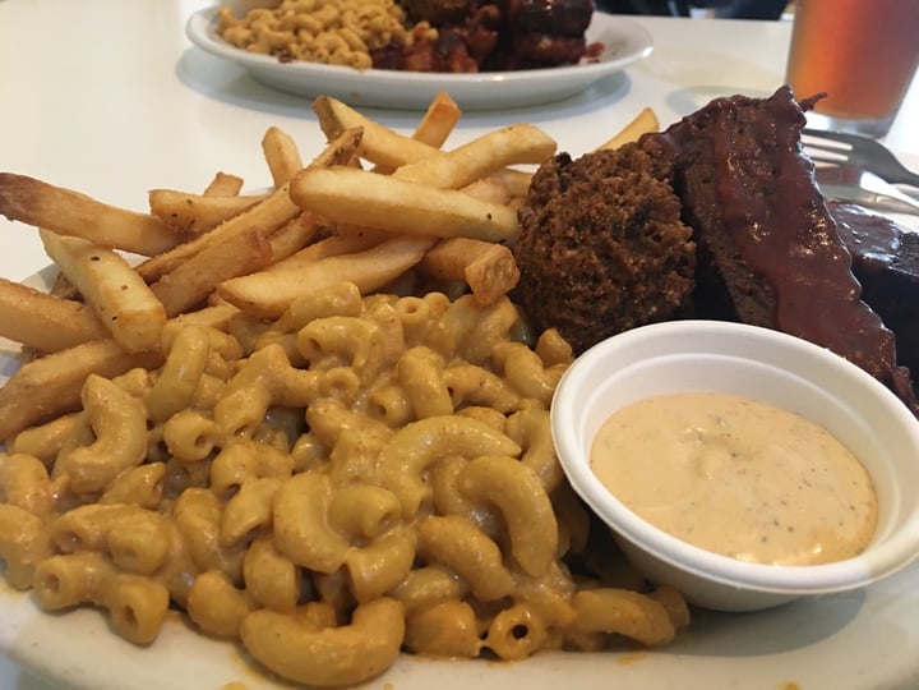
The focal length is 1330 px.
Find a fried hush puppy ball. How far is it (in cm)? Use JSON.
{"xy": [603, 247], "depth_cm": 32.7}
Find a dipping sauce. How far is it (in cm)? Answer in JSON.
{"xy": [737, 477], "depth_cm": 29.0}
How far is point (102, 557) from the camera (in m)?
0.278
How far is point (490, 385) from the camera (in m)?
0.320
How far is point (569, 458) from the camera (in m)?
0.291
